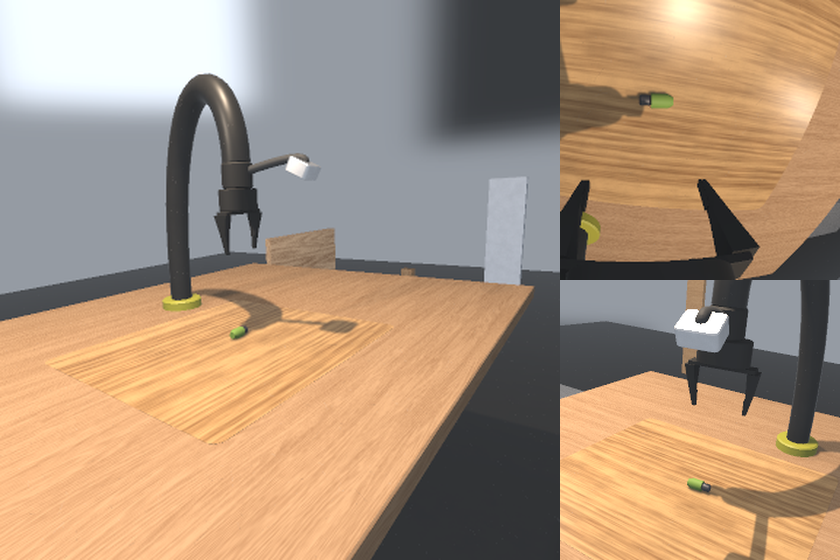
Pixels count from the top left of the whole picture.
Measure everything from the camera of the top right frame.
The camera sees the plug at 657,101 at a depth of 10.7 inches.
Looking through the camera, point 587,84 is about 10.1 inches away.
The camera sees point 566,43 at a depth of 8.8 inches.
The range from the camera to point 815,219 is 22.6 inches.
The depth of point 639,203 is 15.1 inches.
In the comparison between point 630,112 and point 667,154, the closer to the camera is point 630,112.
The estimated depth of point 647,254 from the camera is 19.0 inches.
